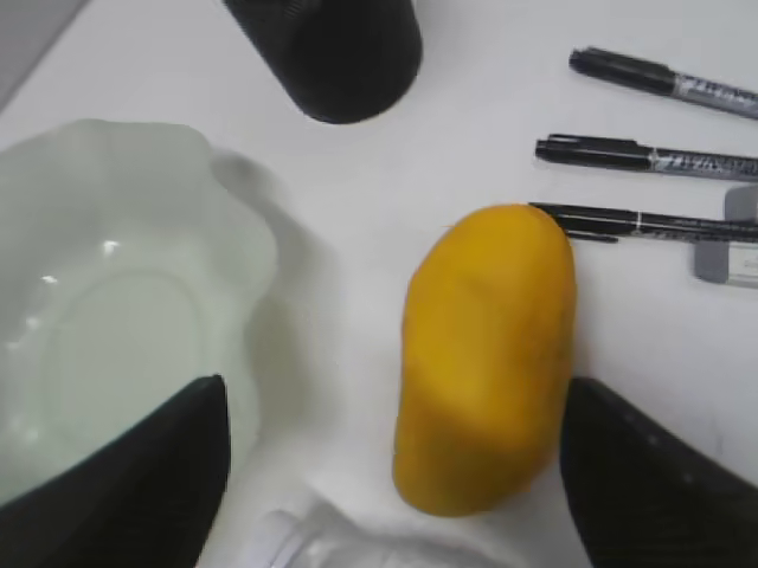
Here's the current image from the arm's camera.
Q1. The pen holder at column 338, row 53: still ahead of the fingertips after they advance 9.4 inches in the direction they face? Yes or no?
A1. no

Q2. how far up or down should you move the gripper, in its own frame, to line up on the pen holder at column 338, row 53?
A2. up: 2.7 inches

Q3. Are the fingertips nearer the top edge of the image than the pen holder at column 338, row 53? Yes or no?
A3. no

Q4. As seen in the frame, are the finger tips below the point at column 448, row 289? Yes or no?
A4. yes

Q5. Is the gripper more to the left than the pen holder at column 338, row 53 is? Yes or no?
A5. no

